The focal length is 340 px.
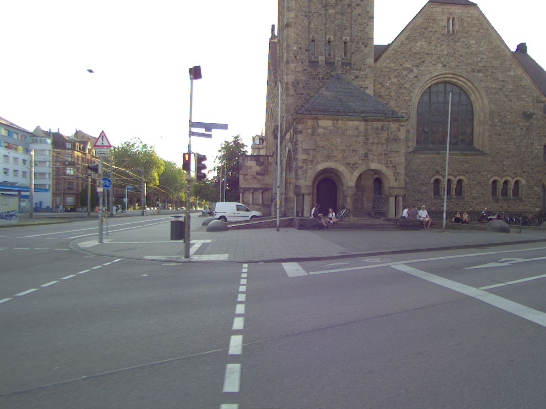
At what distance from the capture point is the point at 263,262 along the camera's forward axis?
950 centimetres

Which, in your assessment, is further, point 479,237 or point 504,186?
point 504,186

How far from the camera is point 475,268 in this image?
26.8 ft

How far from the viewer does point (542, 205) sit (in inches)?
1230

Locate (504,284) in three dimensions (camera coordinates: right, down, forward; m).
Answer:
(4.52, 1.50, 6.57)

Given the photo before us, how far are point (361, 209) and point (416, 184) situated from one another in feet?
19.9

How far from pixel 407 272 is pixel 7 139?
94090 millimetres

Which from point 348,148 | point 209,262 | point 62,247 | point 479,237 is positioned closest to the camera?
point 209,262

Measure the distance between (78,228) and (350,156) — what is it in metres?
17.0

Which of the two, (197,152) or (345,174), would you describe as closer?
(197,152)

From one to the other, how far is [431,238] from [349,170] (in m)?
7.53

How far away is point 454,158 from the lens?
29.2 metres

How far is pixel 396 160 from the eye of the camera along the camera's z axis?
69.8 feet

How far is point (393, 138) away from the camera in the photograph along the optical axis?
21.2m

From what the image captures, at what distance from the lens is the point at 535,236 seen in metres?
17.2

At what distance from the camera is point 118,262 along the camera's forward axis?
30.1ft

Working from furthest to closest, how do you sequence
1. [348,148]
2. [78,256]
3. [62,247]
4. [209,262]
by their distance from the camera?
[348,148] → [62,247] → [78,256] → [209,262]

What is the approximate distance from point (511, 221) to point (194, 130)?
989 inches

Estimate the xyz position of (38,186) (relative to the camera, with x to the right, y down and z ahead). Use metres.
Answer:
(-48.34, -3.62, 69.09)

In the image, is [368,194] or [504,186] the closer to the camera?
[368,194]

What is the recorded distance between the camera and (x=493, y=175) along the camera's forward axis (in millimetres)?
29582

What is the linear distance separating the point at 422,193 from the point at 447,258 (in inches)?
821

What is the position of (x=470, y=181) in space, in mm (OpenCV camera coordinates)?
(17200, -1926, 29376)
